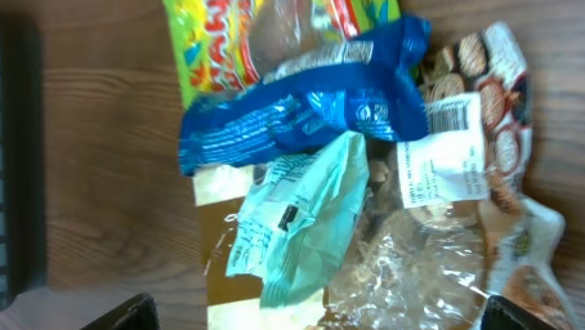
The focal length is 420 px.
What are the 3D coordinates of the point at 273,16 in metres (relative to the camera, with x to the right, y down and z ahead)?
(-0.010, -0.081, 0.227)

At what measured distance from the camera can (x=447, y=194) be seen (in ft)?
0.599

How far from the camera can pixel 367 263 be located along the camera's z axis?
0.200 metres

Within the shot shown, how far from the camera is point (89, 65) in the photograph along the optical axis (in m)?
0.416

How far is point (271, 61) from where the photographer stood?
9.47 inches

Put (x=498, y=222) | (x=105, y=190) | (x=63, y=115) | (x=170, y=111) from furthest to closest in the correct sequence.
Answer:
(x=63, y=115)
(x=105, y=190)
(x=170, y=111)
(x=498, y=222)

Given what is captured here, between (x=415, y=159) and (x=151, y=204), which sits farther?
(x=151, y=204)

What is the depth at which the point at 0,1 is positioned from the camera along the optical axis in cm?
52.3

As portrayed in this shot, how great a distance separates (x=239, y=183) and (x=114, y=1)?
0.752ft

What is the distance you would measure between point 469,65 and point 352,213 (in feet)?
0.289

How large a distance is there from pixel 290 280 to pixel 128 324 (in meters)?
0.099

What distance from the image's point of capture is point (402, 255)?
0.192 m

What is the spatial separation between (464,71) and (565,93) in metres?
0.045

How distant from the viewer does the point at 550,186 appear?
0.616ft

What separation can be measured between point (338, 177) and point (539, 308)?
98 mm

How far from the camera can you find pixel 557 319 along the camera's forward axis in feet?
0.531

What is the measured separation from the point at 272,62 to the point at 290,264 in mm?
121

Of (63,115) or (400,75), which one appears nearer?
(400,75)

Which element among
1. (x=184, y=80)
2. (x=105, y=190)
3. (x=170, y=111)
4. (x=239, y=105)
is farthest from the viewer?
(x=105, y=190)

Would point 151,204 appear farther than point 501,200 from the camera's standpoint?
Yes

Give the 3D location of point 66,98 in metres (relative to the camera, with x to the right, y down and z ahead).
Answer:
(-0.236, -0.070, 0.450)

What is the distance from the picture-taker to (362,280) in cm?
20.1

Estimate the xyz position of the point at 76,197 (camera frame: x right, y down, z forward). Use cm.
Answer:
(-22.9, 3.5, 45.8)
